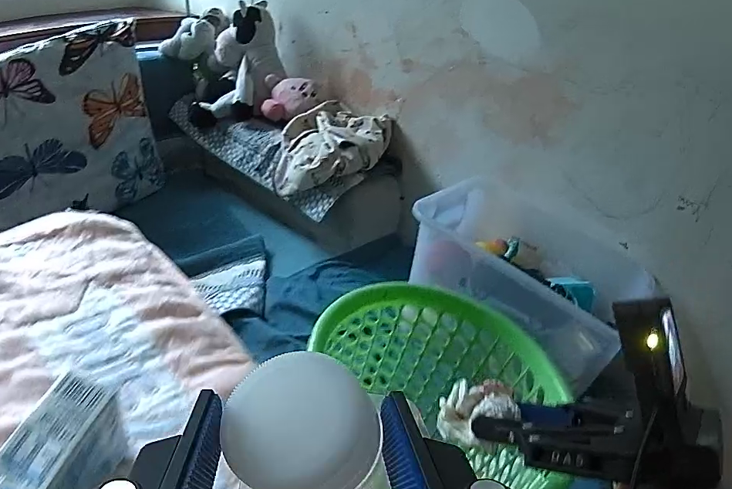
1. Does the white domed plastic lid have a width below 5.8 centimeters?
Yes.
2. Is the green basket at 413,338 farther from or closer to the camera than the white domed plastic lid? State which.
Farther.
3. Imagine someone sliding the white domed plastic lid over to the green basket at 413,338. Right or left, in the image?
Right.
